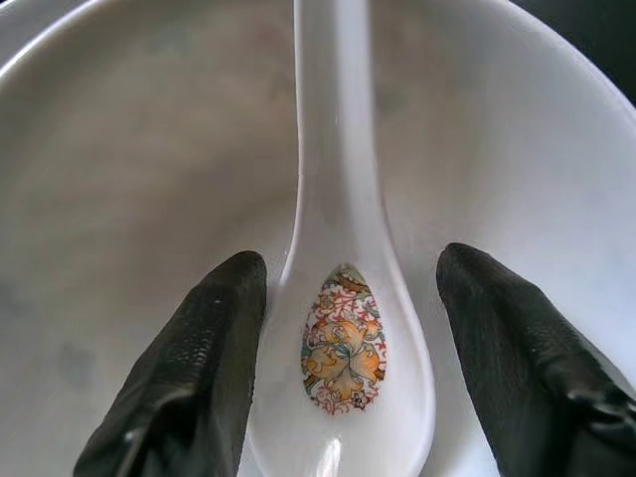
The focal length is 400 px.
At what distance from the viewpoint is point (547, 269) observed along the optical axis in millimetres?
106

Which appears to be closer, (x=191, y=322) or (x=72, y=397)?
(x=191, y=322)

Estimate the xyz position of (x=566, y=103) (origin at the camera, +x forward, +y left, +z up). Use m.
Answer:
(0.097, -0.061, 0.032)

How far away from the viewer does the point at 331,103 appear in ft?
0.293

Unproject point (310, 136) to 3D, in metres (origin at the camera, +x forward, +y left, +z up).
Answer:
(0.092, 0.002, 0.022)

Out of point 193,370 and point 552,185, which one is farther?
point 552,185

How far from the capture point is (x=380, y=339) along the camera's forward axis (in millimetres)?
109

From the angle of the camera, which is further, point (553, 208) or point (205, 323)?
point (553, 208)

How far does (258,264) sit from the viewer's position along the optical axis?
0.090 metres

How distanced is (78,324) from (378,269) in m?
0.081

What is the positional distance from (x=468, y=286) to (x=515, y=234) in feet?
0.124

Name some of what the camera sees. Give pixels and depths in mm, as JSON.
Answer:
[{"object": "white spoon", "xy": [338, 199], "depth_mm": 98}]

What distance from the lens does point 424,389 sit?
0.349ft

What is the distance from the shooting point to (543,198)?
0.106 metres

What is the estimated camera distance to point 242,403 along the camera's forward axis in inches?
2.88

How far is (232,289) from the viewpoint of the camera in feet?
0.247

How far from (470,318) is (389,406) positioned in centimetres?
4.1

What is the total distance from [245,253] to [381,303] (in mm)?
41
